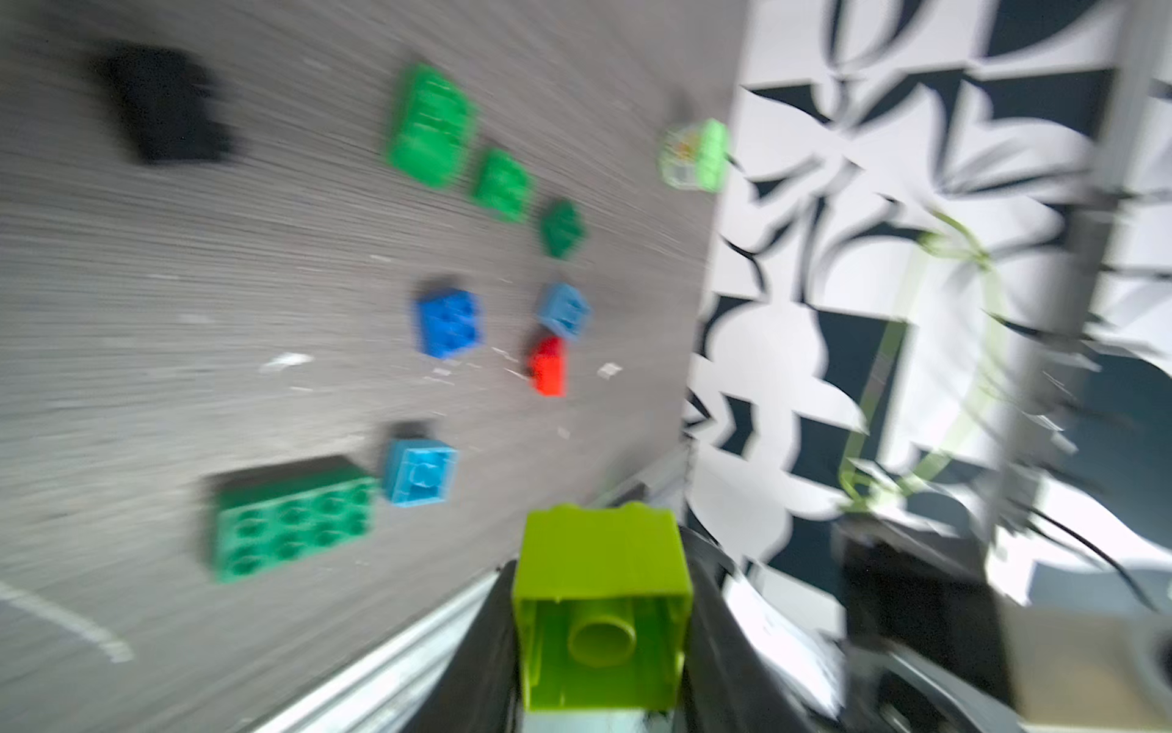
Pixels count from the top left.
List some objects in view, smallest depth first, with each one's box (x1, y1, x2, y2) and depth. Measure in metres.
- green toy block: [214, 462, 375, 583]; 0.182 m
- green toy block: [386, 65, 476, 188]; 0.216 m
- blue toy block: [418, 290, 481, 359]; 0.247 m
- blue toy block: [383, 439, 458, 507]; 0.251 m
- green toy block: [472, 148, 531, 222]; 0.261 m
- green toy block: [541, 200, 586, 259]; 0.321 m
- red toy block: [529, 337, 565, 397]; 0.324 m
- blue toy block: [538, 283, 591, 340]; 0.339 m
- green transparent plastic object: [659, 119, 729, 192]; 0.451 m

